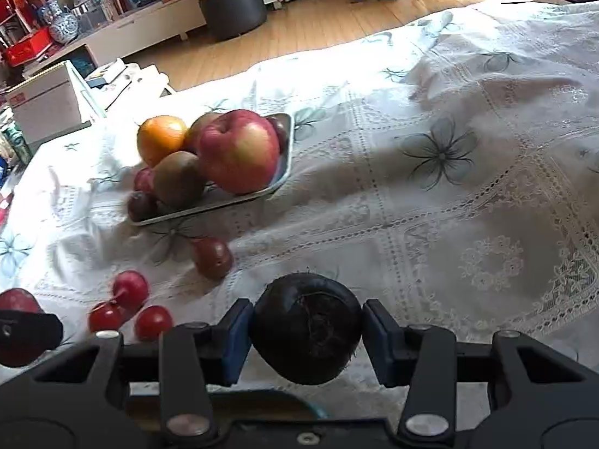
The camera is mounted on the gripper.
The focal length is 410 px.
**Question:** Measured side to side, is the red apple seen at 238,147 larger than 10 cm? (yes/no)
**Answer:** No

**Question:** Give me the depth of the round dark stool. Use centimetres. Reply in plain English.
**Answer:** About 223.1 cm.

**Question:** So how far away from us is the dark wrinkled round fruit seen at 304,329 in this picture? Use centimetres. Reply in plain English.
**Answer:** Roughly 12.0 cm from the viewpoint.

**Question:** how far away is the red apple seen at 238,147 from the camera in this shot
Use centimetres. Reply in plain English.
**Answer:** Roughly 34.4 cm from the viewpoint.

